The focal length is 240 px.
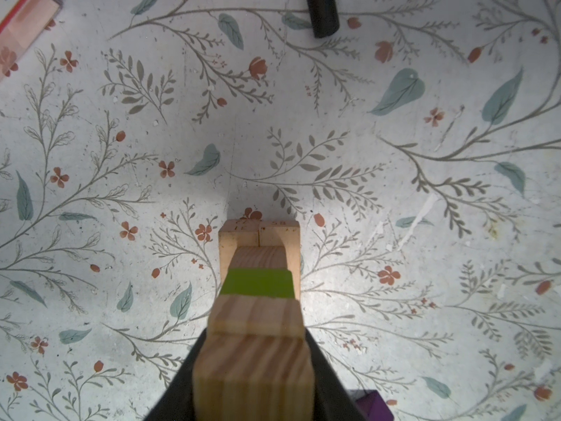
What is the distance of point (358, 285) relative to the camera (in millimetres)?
179

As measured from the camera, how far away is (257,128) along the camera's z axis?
0.513 feet

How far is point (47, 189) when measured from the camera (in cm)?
16.0

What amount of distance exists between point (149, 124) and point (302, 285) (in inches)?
6.03

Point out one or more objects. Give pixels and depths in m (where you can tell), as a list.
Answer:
- pale wood block [251,375]: 0.057 m
- lime-green block [258,282]

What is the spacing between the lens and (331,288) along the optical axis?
0.589 feet

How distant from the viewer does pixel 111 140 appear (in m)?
0.155

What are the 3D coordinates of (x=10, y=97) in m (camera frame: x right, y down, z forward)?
(-0.193, -0.076, 0.147)

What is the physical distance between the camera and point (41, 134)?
153mm

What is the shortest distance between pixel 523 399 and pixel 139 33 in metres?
0.366

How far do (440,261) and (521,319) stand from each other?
0.071 metres

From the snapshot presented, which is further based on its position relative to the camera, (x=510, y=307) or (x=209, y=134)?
(x=510, y=307)

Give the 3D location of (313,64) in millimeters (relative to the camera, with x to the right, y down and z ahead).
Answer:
(20, -87, 150)

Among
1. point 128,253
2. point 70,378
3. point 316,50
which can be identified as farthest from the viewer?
point 70,378

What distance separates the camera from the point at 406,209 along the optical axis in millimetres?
169

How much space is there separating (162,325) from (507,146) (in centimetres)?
26.8

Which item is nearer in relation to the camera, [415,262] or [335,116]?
[335,116]

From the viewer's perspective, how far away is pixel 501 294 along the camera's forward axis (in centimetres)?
18.2
